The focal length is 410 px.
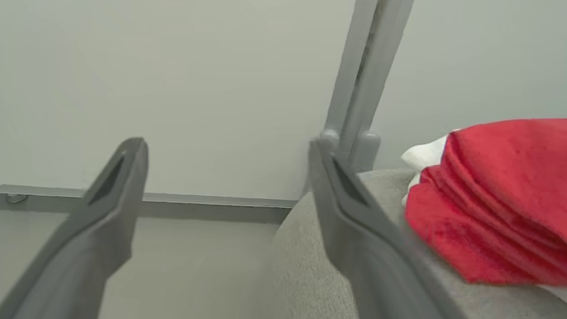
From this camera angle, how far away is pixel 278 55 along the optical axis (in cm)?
59.1

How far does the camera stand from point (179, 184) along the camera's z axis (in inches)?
26.97

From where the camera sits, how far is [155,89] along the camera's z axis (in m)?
0.588

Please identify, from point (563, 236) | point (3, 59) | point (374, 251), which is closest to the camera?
point (374, 251)

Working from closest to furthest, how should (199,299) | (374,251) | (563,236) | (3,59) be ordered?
(374,251) → (563,236) → (3,59) → (199,299)

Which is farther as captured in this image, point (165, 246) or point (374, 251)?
point (165, 246)

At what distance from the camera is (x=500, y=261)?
298 mm

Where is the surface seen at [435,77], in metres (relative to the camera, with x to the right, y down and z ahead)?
(0.226, -0.125, 0.647)

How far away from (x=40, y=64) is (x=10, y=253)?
316mm

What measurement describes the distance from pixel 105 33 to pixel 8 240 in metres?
0.392

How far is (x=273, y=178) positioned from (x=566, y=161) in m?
0.470

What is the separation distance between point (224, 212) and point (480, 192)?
1.839 ft

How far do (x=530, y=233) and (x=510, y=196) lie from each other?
2.6 cm

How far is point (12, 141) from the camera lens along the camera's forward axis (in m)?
0.595

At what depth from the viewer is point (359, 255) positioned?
3.48 inches

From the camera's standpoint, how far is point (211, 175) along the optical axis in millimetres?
684

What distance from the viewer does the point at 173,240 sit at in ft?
2.339

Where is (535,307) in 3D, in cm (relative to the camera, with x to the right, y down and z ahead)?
(15.6, 9.2, 29.0)

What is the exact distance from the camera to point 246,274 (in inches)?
26.95

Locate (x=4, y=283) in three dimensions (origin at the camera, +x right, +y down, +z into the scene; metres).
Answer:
(-0.416, 0.191, 0.567)

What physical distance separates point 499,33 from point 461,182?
1.377 feet

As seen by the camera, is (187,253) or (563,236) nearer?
(563,236)

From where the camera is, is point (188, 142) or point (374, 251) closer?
point (374, 251)
